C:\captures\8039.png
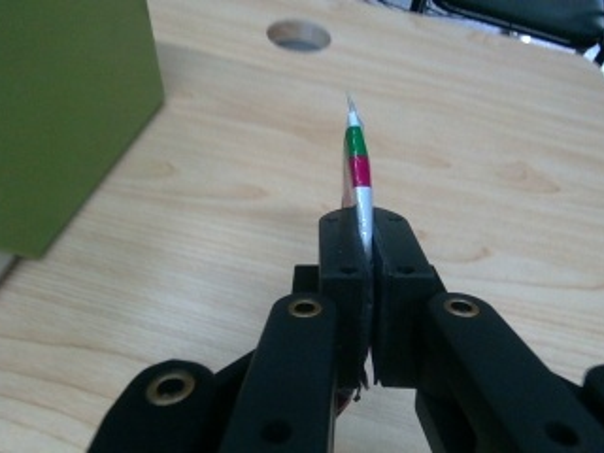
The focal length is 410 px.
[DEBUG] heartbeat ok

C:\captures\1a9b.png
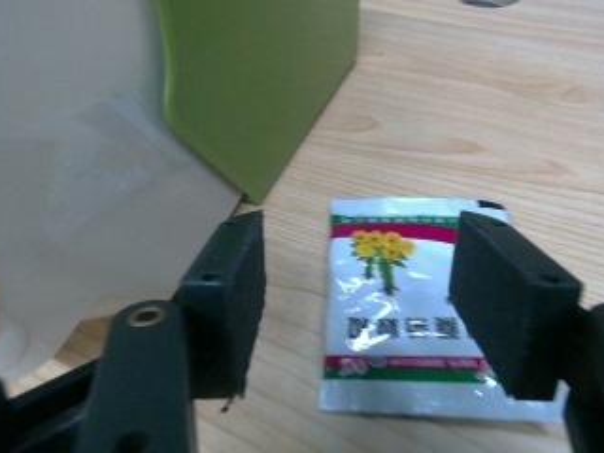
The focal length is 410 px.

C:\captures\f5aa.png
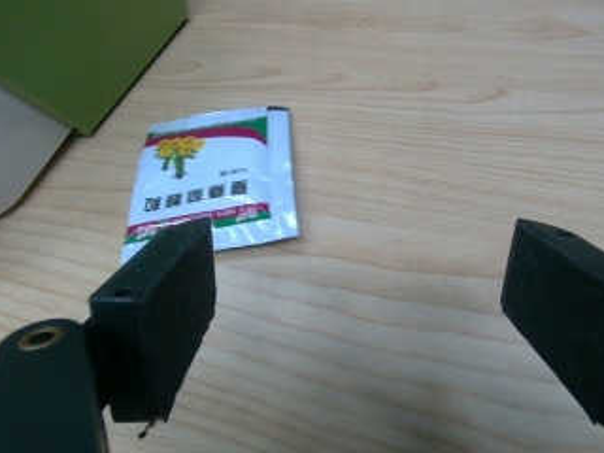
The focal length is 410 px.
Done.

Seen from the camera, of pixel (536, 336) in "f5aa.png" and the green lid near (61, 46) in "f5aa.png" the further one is the green lid near (61, 46) in "f5aa.png".
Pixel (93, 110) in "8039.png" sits 18.4 centimetres from the camera.
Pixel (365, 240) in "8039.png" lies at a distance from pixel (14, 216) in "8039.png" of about 13.7 centimetres.
